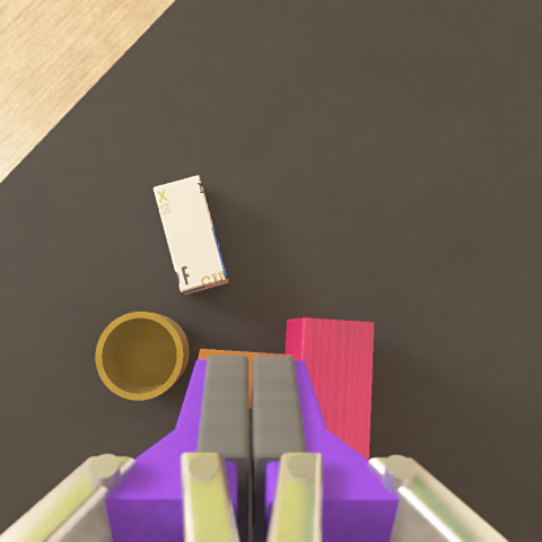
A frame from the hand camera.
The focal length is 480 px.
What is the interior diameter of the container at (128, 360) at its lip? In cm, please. 3.4 cm
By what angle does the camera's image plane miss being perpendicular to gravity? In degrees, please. 7 degrees
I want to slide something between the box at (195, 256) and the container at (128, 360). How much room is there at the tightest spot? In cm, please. 1.4 cm
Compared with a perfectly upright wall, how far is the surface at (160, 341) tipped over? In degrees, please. 90 degrees
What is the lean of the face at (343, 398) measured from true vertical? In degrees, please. 90 degrees
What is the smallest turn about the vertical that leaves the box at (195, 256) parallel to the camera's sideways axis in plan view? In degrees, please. 74 degrees
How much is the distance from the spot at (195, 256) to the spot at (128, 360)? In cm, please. 6.4 cm
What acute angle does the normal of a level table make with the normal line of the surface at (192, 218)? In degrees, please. 0 degrees
